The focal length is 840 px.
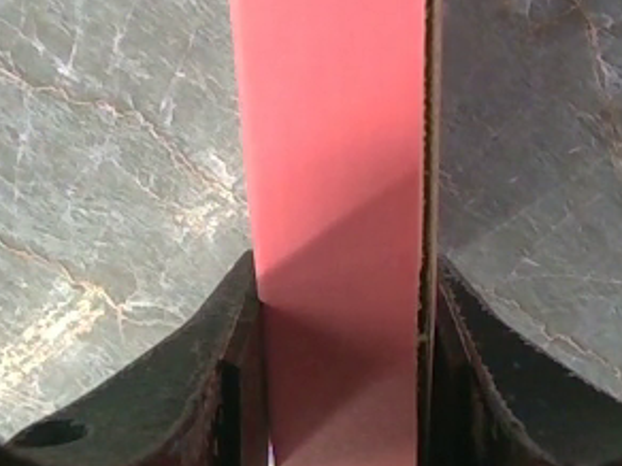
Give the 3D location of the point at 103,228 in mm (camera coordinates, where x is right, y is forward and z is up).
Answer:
(-52, 214, 1)

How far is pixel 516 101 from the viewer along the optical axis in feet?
0.595

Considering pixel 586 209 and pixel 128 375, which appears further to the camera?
pixel 586 209

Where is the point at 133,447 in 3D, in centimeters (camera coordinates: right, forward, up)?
(-1.4, 7.1, -1.7)

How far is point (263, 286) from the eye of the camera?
0.119 m

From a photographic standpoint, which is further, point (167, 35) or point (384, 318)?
point (167, 35)

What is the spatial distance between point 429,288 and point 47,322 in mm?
143

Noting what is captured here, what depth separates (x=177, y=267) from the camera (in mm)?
216

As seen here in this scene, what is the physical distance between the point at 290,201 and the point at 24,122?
118 mm

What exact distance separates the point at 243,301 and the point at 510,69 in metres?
0.092

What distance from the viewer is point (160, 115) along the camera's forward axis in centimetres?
19.7

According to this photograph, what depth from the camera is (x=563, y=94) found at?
0.587 ft

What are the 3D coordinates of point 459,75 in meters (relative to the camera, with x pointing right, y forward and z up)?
(0.033, 0.181, 0.035)

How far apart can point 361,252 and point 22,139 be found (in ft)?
0.406

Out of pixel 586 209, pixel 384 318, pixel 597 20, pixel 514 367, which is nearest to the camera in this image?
pixel 514 367

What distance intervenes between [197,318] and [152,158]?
0.322ft

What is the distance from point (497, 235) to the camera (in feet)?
0.648

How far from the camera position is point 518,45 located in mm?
175

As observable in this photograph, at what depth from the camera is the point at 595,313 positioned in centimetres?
20.3

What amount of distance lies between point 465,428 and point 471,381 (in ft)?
0.047

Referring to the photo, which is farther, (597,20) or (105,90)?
(105,90)

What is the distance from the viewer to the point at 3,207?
0.216m

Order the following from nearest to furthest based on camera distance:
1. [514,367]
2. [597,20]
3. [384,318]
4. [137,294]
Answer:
[514,367] → [384,318] → [597,20] → [137,294]
